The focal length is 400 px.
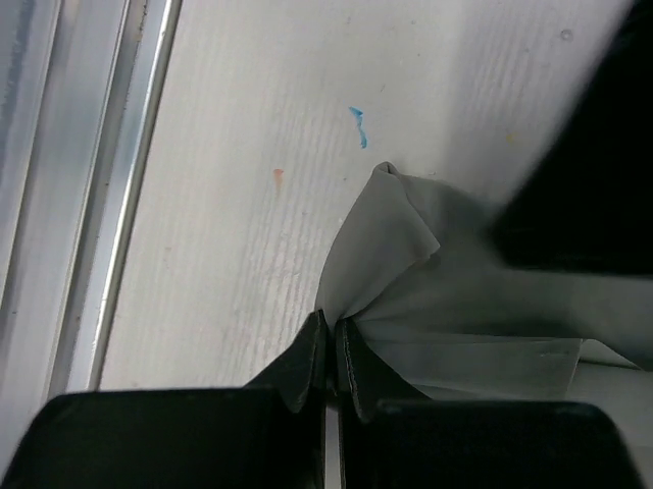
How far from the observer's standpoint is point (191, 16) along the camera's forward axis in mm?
160

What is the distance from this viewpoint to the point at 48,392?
0.547ft

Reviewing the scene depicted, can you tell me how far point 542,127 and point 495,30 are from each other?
4.0cm

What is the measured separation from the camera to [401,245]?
0.146 meters

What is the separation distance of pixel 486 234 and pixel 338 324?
0.209ft

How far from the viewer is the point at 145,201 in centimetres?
16.3

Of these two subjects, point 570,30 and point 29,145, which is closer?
point 570,30

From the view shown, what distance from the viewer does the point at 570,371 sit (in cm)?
14.0

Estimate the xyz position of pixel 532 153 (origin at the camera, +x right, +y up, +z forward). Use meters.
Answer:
(0.072, 0.036, 0.145)

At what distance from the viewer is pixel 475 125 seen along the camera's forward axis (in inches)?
5.79

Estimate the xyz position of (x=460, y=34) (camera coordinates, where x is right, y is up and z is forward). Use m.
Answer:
(0.047, 0.080, 0.147)

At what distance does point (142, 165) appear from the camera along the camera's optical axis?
16.2 centimetres

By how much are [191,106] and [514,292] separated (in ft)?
0.472

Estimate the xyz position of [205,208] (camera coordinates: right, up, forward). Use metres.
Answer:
(-0.051, 0.017, 0.160)

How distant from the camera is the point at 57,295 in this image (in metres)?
0.165

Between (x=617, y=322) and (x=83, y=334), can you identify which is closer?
(x=617, y=322)

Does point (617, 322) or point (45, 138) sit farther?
point (45, 138)

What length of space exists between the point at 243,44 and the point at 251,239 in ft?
0.254

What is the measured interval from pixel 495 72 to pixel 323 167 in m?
0.072

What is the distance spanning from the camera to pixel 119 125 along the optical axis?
0.530 ft

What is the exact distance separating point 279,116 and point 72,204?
0.304ft
